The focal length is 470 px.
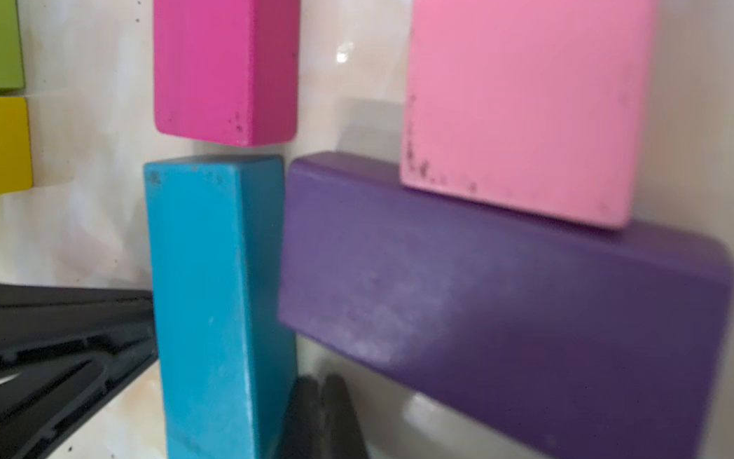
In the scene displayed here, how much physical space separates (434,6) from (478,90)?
12mm

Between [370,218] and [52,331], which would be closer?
[370,218]

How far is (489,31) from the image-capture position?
60 mm

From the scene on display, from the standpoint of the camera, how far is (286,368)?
3.96 inches

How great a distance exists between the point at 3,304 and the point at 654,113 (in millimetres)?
122

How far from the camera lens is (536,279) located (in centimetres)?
6.4

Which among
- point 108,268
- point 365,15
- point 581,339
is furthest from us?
point 108,268

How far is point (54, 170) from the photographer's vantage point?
0.147 metres

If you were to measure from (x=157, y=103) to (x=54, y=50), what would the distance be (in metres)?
0.075

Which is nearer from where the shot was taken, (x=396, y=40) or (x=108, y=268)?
(x=396, y=40)

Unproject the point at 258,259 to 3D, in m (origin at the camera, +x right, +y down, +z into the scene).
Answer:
(-0.021, 0.005, 0.090)

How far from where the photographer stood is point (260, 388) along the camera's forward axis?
9.4cm

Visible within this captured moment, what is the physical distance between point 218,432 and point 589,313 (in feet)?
0.239

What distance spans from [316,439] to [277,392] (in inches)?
0.72

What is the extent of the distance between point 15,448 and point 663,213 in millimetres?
139

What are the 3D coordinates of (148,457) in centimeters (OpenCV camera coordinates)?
(-6.5, 6.1, 14.5)

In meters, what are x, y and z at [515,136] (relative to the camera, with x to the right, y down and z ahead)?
(0.019, -0.012, 0.061)

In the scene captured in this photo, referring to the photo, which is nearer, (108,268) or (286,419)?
(286,419)

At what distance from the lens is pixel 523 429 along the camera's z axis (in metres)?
0.069

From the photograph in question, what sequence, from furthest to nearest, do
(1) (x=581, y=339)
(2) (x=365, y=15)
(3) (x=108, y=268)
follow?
(3) (x=108, y=268)
(2) (x=365, y=15)
(1) (x=581, y=339)

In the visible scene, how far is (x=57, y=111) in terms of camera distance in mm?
140

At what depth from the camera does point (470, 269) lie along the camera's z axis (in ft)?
0.225

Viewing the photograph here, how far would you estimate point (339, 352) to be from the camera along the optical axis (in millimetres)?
82
